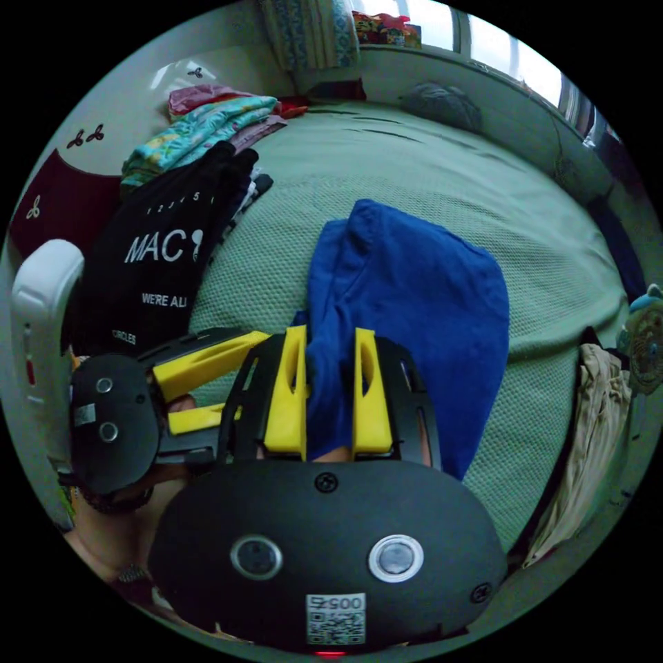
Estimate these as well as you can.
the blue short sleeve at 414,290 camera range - 20.8 cm.
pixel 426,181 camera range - 30.7 cm.
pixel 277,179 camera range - 34.1 cm.
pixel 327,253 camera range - 23.7 cm.
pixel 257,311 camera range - 24.6 cm.
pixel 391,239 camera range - 21.5 cm.
